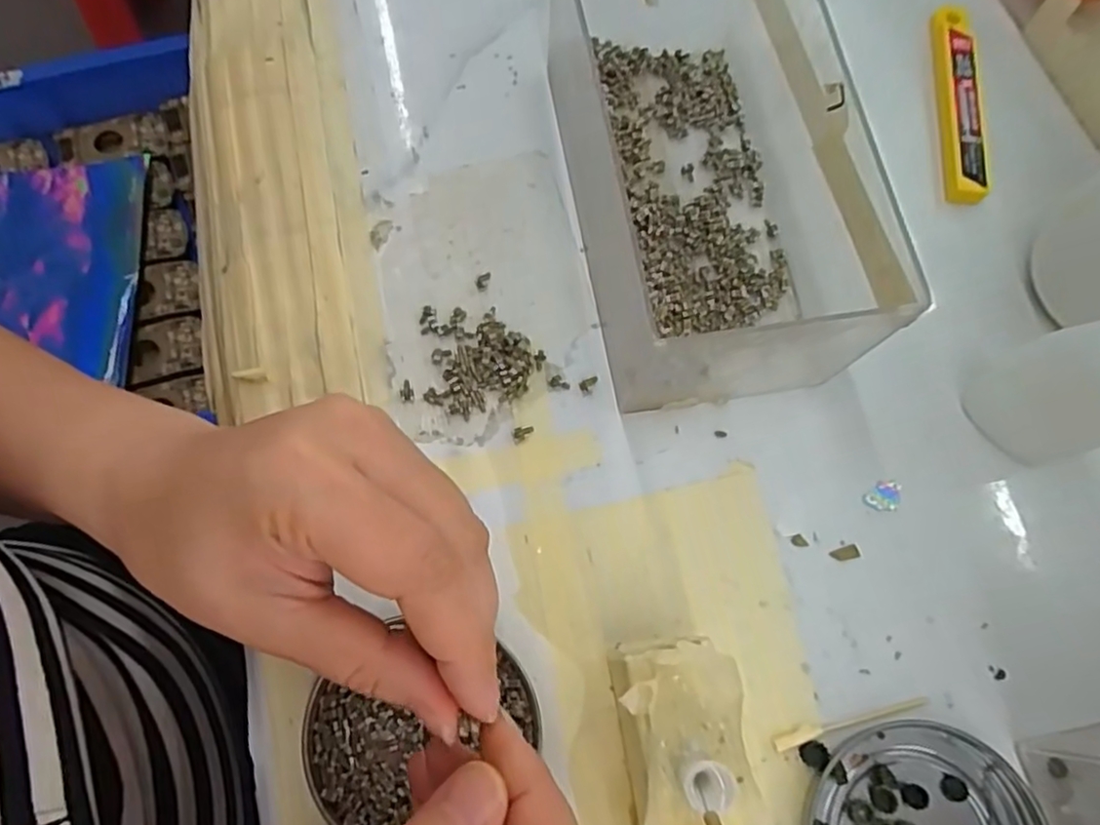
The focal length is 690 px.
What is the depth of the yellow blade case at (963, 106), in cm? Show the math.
Edge pixels: (949, 6), (967, 204)
Actual span ≈ 9.0 cm
Span in pixels = √((967 - 949)² + (204 - 6)²) = 199 px
Depth = focal length · actual span / span in pixels = 690 · 9.0 / 199 = 31.2 cm
